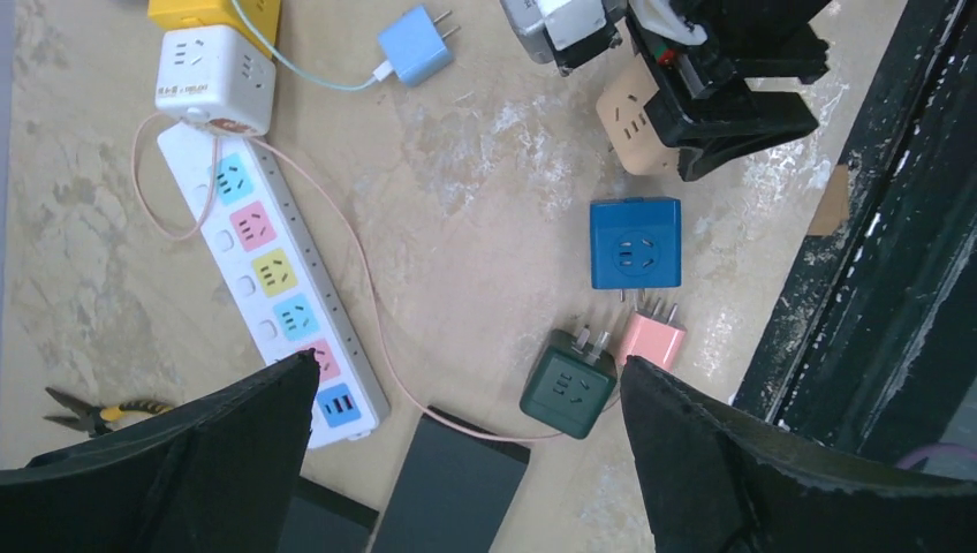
1. To look directly at the white power strip, should a person sharing the camera's viewpoint turn right or left?
left
2. Should someone behind the camera, looking the same way, grab the white power strip with their right or left hand if they want to reach across their body?
right
3. From the wrist camera's view, on which side of the gripper, left or right, could another object sit while sharing the pink plug located at (652, 340)'s side?
right
